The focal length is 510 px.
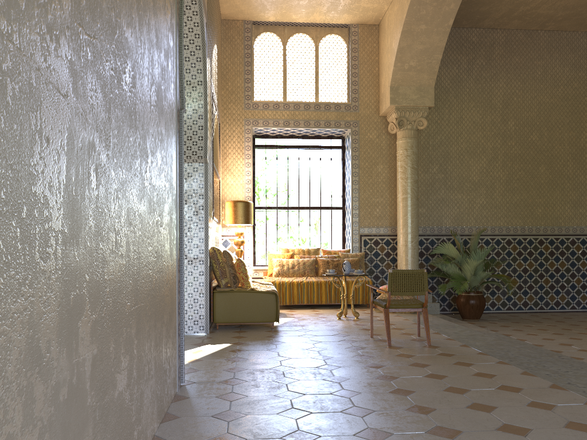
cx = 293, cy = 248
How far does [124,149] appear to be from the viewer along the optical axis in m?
3.20

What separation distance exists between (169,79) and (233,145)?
930 cm

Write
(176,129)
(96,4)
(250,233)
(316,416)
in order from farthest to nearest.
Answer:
1. (250,233)
2. (176,129)
3. (316,416)
4. (96,4)

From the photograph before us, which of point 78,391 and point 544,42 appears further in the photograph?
point 544,42

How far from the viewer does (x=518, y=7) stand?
1359cm

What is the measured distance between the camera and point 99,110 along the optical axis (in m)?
2.68

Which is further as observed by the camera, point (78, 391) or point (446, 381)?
point (446, 381)

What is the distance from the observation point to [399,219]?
1386 centimetres

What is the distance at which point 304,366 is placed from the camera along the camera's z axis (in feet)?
21.6

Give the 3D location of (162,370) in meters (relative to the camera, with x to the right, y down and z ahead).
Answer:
(-1.18, 1.10, 4.56)

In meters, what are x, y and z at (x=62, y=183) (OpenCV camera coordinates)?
(-0.98, -0.28, 2.15)

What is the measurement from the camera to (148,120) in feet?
13.1

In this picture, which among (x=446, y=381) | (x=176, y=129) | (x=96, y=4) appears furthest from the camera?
(x=446, y=381)

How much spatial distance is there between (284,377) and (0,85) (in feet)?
16.3

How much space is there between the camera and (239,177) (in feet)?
46.7

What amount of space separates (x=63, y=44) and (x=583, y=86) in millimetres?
16575

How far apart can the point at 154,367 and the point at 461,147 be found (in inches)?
505

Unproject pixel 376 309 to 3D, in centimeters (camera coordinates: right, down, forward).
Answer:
(201, 148, 1222)

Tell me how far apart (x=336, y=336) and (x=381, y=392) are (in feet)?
11.6

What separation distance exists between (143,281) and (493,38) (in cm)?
1459

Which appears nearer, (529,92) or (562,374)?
(562,374)

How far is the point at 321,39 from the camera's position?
48.4 feet

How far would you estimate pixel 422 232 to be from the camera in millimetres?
14666
